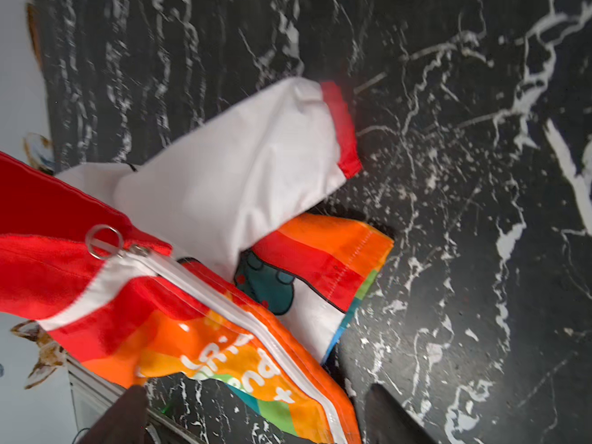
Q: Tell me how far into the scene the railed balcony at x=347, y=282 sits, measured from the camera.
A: I can't tell, because I don't see any railed balcony.
